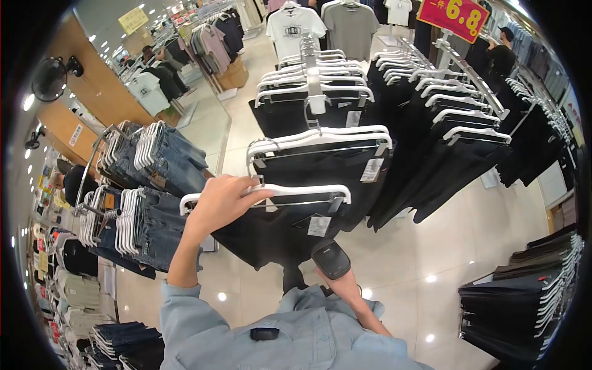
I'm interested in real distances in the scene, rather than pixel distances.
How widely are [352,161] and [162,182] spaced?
1228 mm

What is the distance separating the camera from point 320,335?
0.270m

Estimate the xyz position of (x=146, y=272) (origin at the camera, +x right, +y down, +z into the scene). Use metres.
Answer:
(-0.973, 0.504, 0.823)

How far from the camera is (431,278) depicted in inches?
50.41

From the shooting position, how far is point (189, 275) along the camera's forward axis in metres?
0.302

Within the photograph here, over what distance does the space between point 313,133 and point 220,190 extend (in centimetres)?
22.6

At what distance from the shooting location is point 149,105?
5.485ft

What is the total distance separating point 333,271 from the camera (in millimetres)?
384

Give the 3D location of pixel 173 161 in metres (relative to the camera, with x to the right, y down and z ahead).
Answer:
(-0.833, -0.200, 1.036)

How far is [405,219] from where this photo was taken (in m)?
1.516

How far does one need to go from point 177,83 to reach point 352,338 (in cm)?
298.5

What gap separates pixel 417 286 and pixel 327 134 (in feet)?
5.512

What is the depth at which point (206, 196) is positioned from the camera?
0.937 ft

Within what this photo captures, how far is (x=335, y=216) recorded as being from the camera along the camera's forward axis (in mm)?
442

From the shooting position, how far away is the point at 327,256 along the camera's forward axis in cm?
40.6

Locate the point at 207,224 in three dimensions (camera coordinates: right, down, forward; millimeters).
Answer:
(-144, 49, 269)
